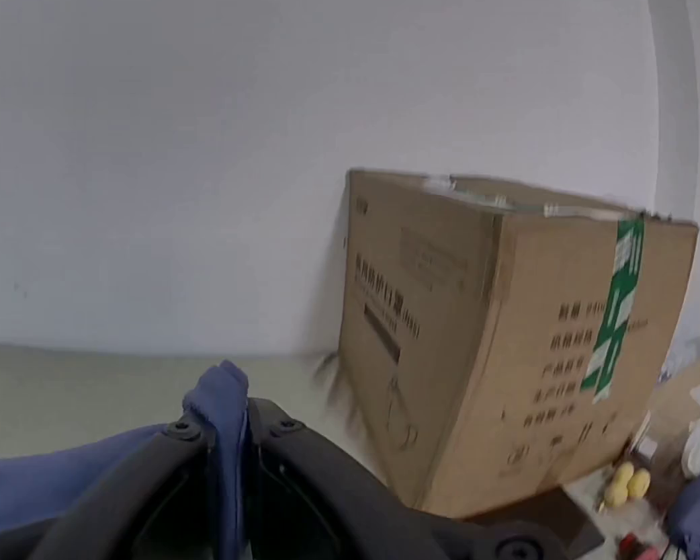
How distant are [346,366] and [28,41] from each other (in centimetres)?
121.5

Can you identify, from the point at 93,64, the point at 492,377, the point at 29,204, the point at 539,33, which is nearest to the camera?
the point at 492,377

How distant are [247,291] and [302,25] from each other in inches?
27.47

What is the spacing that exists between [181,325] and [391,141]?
74.4 centimetres

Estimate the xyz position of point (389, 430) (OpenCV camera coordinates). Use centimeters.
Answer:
(8.5, 28.0, 69.4)

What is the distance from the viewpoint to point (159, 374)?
2.790ft

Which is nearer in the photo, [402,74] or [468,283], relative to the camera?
[468,283]

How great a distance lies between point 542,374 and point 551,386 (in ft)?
0.129

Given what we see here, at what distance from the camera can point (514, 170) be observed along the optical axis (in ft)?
3.528

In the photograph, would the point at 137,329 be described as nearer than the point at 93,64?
No

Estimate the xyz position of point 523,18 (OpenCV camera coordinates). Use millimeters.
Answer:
(586, -738, 922)

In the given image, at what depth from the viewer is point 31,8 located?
21.74 inches

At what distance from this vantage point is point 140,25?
67.5 cm

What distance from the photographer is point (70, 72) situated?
2.157 feet

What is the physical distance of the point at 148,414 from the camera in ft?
2.320

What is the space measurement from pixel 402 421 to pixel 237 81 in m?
0.811

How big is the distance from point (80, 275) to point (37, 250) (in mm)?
144

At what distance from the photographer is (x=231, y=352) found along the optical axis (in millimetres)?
1019

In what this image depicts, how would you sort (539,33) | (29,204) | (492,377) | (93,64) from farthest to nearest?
(539,33)
(29,204)
(93,64)
(492,377)

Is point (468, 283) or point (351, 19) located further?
point (351, 19)

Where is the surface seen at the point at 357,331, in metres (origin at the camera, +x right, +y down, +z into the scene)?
(0.021, 0.122, 0.927)

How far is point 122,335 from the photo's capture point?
917 millimetres

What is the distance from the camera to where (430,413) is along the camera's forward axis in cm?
55.3
